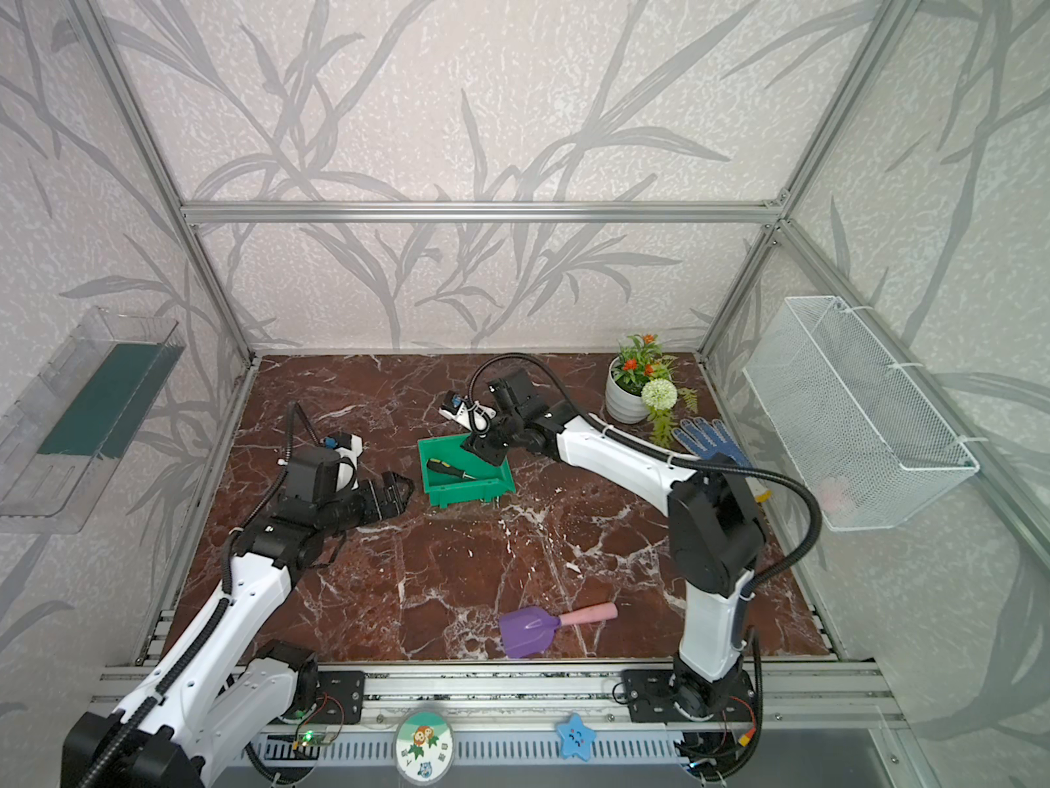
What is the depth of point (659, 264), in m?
1.093
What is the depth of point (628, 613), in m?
0.834
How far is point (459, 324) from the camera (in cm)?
122.1
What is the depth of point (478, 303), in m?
1.169
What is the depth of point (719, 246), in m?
1.055
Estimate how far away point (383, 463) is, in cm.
102.9
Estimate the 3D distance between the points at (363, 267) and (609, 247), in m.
0.549
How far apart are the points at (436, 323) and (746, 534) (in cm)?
84.9
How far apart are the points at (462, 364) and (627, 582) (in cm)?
61.5
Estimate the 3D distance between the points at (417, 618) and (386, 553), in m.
0.129
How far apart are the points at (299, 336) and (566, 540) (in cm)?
81.2
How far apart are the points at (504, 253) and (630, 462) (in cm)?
64.1
